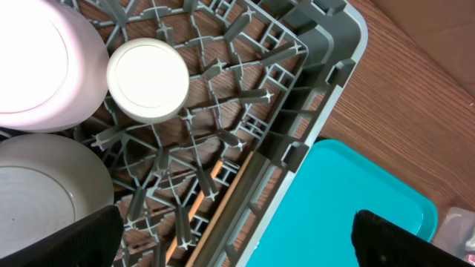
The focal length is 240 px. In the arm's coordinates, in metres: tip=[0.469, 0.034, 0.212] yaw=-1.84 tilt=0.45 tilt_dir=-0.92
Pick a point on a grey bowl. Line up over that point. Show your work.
Grey bowl: pixel (44, 190)
Spot straight below the gripper: (189, 145)
Offset right in the image ~ -0.116 m
Offset up in the image ~ -0.020 m
Image right, in the arm's axes = (cos(yaw), sin(yaw)) = (cos(-1.84), sin(-1.84)) = (-0.266, -0.964)
Image up, in the arm's axes = (-sin(yaw), cos(yaw)) = (0.964, -0.266)
Move = offset right * image right + offset up * image up = -0.116 * (-0.266, -0.964) + (-0.020) * (0.964, -0.266) = (0.012, 0.117) m
Target = tip + move = (0.469, 0.034) + (0.012, 0.117) = (0.481, 0.151) m
Distance to move = sqrt(0.012**2 + 0.117**2) = 0.118 m
Lined up before moving (within 0.02 m)? 0.118 >= 0.02, so no
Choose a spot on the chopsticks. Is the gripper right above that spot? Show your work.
Chopsticks: pixel (229, 194)
Spot straight below the gripper: (189, 145)
Offset right in the image ~ 0.048 m
Offset up in the image ~ -0.062 m
Image right, in the arm's axes = (cos(yaw), sin(yaw)) = (cos(-1.84), sin(-1.84)) = (-0.266, -0.964)
Image up, in the arm's axes = (-sin(yaw), cos(yaw)) = (0.964, -0.266)
Move = offset right * image right + offset up * image up = 0.048 * (-0.266, -0.964) + (-0.062) * (0.964, -0.266) = (-0.073, -0.030) m
Target = tip + move = (0.469, 0.034) + (-0.073, -0.030) = (0.396, 0.004) m
Distance to move = sqrt((-0.073)**2 + (-0.030)**2) = 0.079 m
Lined up (within 0.02 m)? 0.079 >= 0.02, so no
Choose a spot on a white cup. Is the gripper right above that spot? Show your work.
White cup: pixel (147, 80)
Spot straight below the gripper: (189, 145)
Offset right in the image ~ -0.038 m
Offset up in the image ~ 0.063 m
Image right, in the arm's axes = (cos(yaw), sin(yaw)) = (cos(-1.84), sin(-1.84)) = (-0.266, -0.964)
Image up, in the arm's axes = (-sin(yaw), cos(yaw)) = (0.964, -0.266)
Move = offset right * image right + offset up * image up = -0.038 * (-0.266, -0.964) + 0.063 * (0.964, -0.266) = (0.071, 0.020) m
Target = tip + move = (0.469, 0.034) + (0.071, 0.020) = (0.540, 0.054) m
Distance to move = sqrt(0.071**2 + 0.020**2) = 0.074 m
Lined up (within 0.02 m)? 0.074 >= 0.02, so no
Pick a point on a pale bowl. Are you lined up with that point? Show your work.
Pale bowl: pixel (41, 63)
Spot straight below the gripper: (189, 145)
Offset right in the image ~ -0.111 m
Offset up in the image ~ 0.074 m
Image right, in the arm's axes = (cos(yaw), sin(yaw)) = (cos(-1.84), sin(-1.84)) = (-0.266, -0.964)
Image up, in the arm's axes = (-sin(yaw), cos(yaw)) = (0.964, -0.266)
Move = offset right * image right + offset up * image up = -0.111 * (-0.266, -0.964) + 0.074 * (0.964, -0.266) = (0.101, 0.087) m
Target = tip + move = (0.469, 0.034) + (0.101, 0.087) = (0.570, 0.121) m
Distance to move = sqrt(0.101**2 + 0.087**2) = 0.133 m
Lined up (within 0.02 m)? 0.133 >= 0.02, so no
